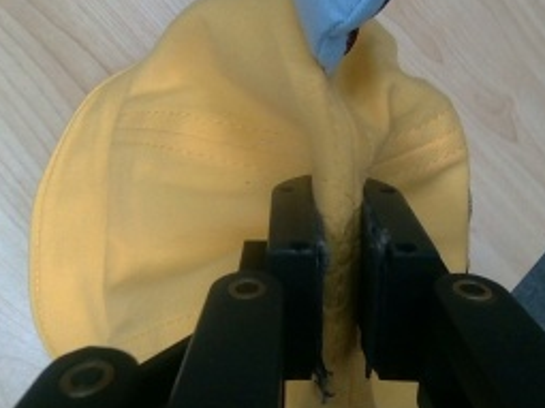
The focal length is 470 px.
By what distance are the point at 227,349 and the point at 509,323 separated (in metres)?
0.038

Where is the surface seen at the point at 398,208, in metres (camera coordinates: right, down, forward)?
(0.025, 0.001, 0.090)

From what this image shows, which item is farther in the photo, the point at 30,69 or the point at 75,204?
the point at 30,69

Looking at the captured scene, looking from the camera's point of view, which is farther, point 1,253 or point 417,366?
point 1,253

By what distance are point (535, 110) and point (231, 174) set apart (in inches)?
9.54

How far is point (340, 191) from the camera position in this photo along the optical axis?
0.093 metres

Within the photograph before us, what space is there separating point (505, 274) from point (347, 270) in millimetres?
222

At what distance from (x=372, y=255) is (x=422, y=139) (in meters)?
0.067

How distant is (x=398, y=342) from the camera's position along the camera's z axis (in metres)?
0.079

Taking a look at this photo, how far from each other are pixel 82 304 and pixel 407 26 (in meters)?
0.233

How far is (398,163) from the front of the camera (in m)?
0.134

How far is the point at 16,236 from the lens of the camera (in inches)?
8.88

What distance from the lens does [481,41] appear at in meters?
0.284

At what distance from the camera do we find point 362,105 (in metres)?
0.120

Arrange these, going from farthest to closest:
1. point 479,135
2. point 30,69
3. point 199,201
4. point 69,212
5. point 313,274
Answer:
point 479,135 → point 30,69 → point 69,212 → point 199,201 → point 313,274

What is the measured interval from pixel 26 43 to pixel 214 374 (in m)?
0.235

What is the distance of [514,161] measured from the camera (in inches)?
11.06

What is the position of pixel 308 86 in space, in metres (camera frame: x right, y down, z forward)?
(0.008, -0.024, 0.095)

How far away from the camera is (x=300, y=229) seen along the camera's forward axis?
0.083 meters

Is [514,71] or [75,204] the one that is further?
[514,71]

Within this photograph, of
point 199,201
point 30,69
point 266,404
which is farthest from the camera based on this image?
point 30,69

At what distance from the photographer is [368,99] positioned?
12.3cm

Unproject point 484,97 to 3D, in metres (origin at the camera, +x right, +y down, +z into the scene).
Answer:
(0.130, -0.066, 0.281)
